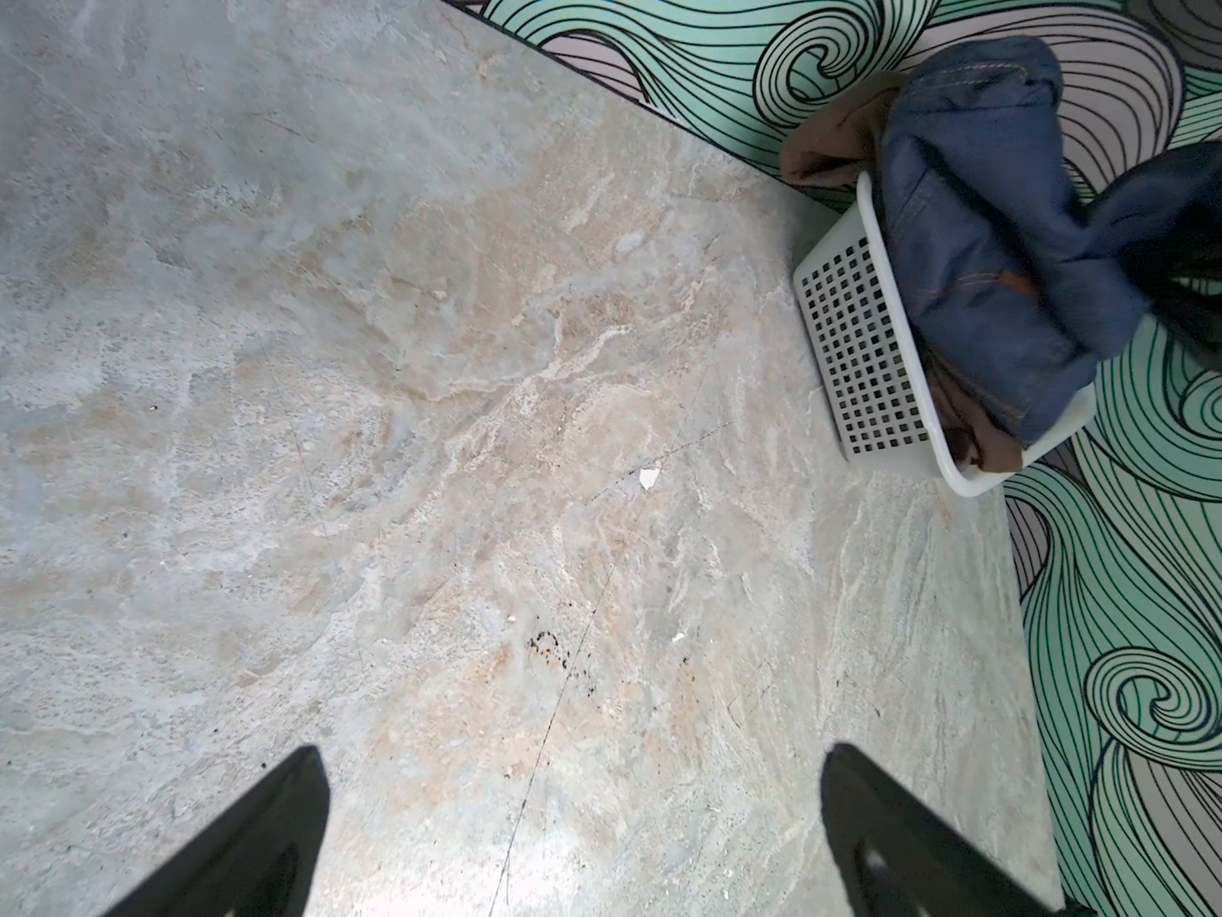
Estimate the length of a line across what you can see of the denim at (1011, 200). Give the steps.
Physical span ≈ 21.2 cm
Edges: (894, 106), (1148, 309)
Span in the image = √((1148 − 894)² + (309 − 106)²) = 325 px
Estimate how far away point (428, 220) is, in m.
0.333
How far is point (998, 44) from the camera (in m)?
0.359
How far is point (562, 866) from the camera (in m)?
0.308
